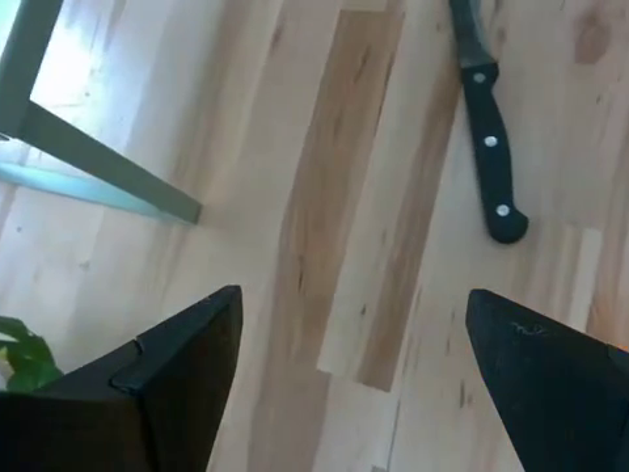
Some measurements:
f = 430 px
**Question:** What's the distance from my viewpoint to the slim dark knife? Roughly is fine.
**Answer:** The camera is 23 cm from the slim dark knife.

**Question:** What's the depth of point (266, 92) in this frame? Roughly is fine.
**Answer:** It's 29 cm away.

**Question:** Say the depth of point (431, 156). Roughly is fine.
**Answer:** The camera is 25 cm from point (431, 156).

